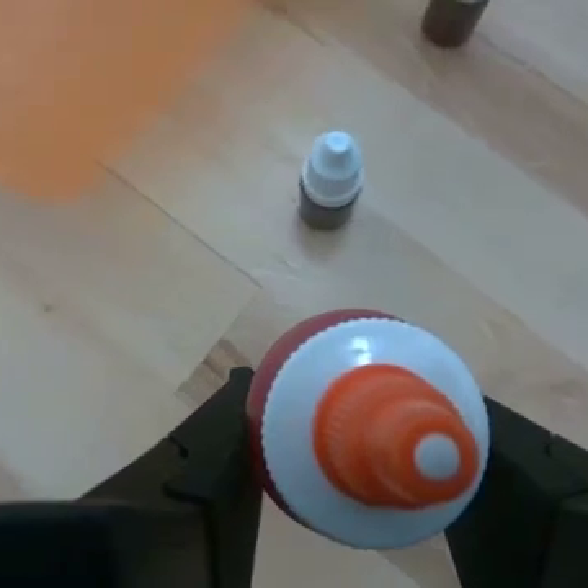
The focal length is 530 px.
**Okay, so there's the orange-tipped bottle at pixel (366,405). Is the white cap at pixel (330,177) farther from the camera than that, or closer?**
farther

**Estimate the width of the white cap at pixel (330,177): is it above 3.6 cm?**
nope

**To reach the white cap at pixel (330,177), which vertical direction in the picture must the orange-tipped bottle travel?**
up

